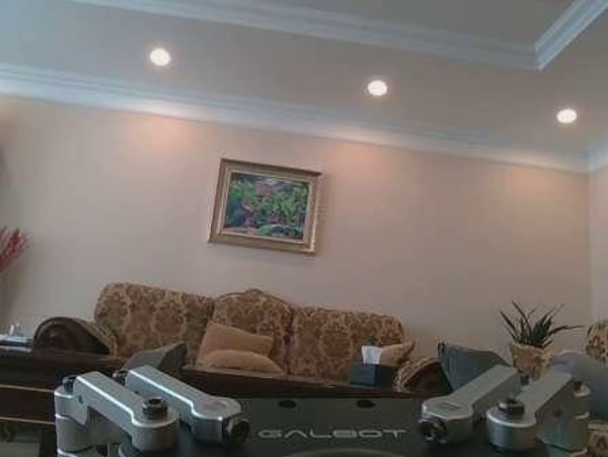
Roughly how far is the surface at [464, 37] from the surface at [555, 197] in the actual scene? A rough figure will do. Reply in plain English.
About 6 feet, straight-line.
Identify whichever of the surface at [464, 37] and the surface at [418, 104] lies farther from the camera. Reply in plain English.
The surface at [418, 104], by depth.
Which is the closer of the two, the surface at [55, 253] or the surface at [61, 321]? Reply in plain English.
the surface at [61, 321]
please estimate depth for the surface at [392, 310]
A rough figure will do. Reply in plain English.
The camera is 13 feet from the surface at [392, 310].
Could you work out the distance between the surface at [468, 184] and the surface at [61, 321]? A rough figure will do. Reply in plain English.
~10 feet
